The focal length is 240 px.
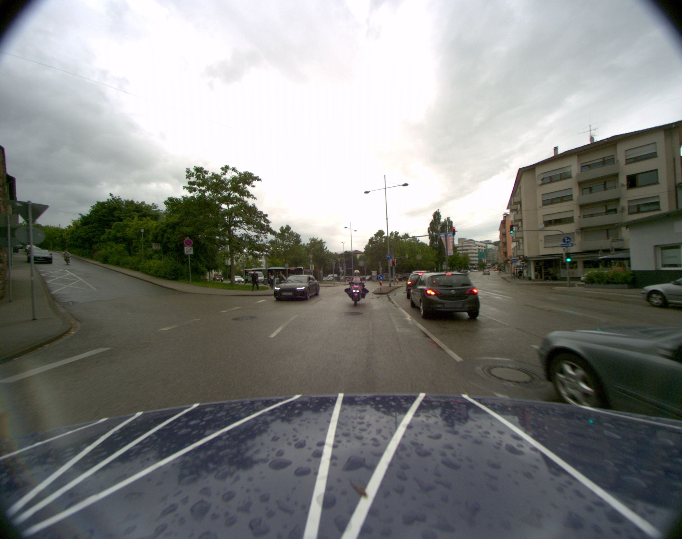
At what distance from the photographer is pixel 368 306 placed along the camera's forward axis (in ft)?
37.7

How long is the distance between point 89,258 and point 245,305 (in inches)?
1931

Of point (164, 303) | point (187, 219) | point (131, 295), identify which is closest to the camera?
point (164, 303)

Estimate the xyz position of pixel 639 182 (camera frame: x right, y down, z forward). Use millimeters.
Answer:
(37659, -10909, 30523)

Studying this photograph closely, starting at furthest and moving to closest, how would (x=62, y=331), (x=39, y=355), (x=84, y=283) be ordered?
(x=84, y=283), (x=62, y=331), (x=39, y=355)

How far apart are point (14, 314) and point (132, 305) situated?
11.3ft

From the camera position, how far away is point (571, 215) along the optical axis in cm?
3100

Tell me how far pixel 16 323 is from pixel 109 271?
77.9 ft

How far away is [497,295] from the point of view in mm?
15038

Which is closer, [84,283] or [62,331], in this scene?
[62,331]

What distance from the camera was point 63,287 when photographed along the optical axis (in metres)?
15.7

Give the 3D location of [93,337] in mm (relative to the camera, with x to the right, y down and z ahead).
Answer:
(-6521, 1789, 6346)

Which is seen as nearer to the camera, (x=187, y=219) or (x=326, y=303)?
(x=326, y=303)

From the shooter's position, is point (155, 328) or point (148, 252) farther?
point (148, 252)

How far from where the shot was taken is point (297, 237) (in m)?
40.8

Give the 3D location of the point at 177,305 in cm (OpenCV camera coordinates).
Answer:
(-814, 180, 1196)

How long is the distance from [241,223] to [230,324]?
16718 millimetres

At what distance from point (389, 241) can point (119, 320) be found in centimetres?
6171

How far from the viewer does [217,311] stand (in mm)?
10440

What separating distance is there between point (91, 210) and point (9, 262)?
4590 cm

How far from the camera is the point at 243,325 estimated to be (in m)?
7.58

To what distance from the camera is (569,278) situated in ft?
103

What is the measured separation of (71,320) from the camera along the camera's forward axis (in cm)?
838
